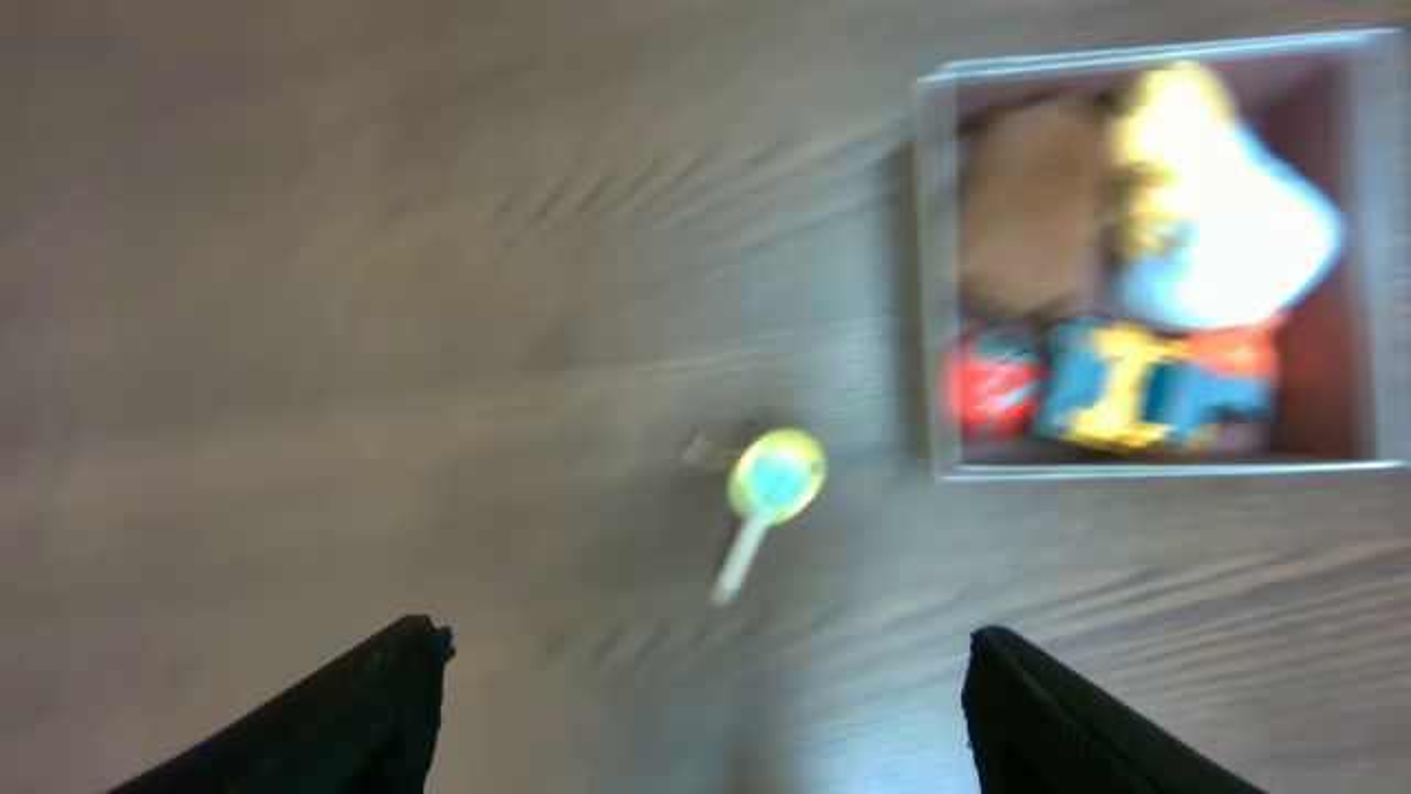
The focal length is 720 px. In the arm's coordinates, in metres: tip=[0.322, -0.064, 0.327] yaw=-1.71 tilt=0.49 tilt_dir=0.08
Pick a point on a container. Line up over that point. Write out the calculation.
Container: pixel (1315, 80)
Spot straight below the gripper: (769, 469)
Gap right in the image ≈ 0.257 m
Gap up in the image ≈ 0.191 m
Image right, in the arm's axes = (cos(yaw), sin(yaw)) = (cos(-1.71), sin(-1.71)) = (-0.139, -0.990)
Image up, in the arm's axes = (-sin(yaw), cos(yaw)) = (0.990, -0.139)
Move = gap right · image right + gap up · image up = 0.257 · (-0.139, -0.990) + 0.191 · (0.990, -0.139) = (0.153, -0.281) m
Goal = tip + move = (0.322, -0.064) + (0.153, -0.281) = (0.475, -0.345) m
Distance to move = √(0.153² + (-0.281)²) = 0.320 m
Already lined up (within 0.02 m)? 0.320 ≥ 0.02, so no
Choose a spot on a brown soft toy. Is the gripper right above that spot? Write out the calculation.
Brown soft toy: pixel (1037, 162)
Spot straight below the gripper: (769, 469)
Gap right in the image ≈ 0.126 m
Gap up in the image ≈ 0.150 m
Image right, in the arm's axes = (cos(yaw), sin(yaw)) = (cos(-1.71), sin(-1.71)) = (-0.139, -0.990)
Image up, in the arm's axes = (-sin(yaw), cos(yaw)) = (0.990, -0.139)
Move = gap right · image right + gap up · image up = 0.126 · (-0.139, -0.990) + 0.150 · (0.990, -0.139) = (0.131, -0.146) m
Goal = tip + move = (0.322, -0.064) + (0.131, -0.146) = (0.453, -0.210) m
Distance to move = √(0.131² + (-0.146)²) = 0.196 m
Lined up (within 0.02 m)? 0.196 ≥ 0.02, so no
